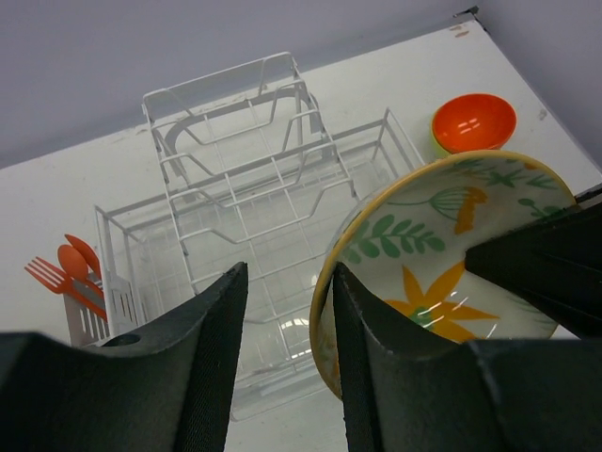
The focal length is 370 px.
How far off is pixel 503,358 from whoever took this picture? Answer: 0.03 meters
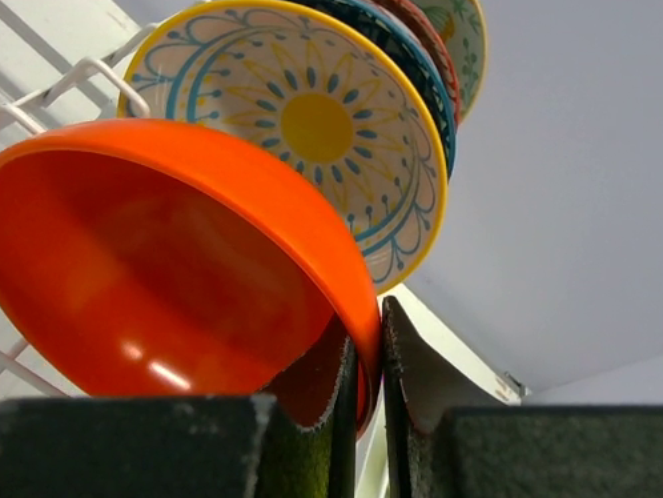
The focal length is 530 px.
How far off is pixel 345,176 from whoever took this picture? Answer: 0.23 meters
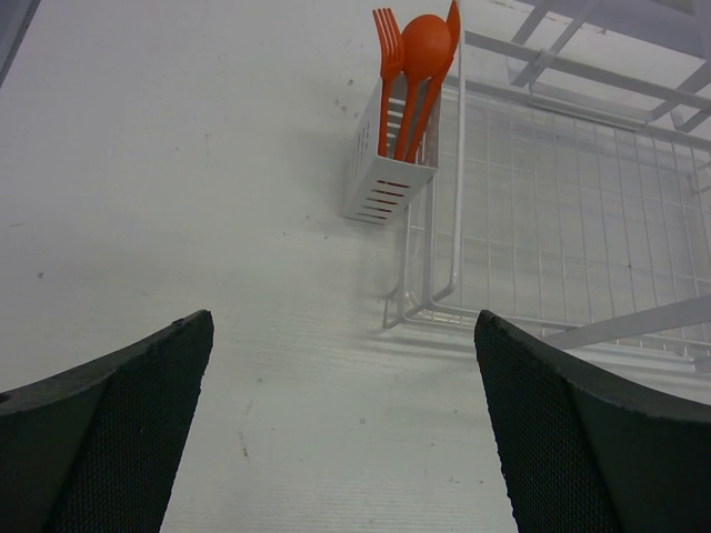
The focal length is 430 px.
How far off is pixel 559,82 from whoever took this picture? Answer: 0.54 meters
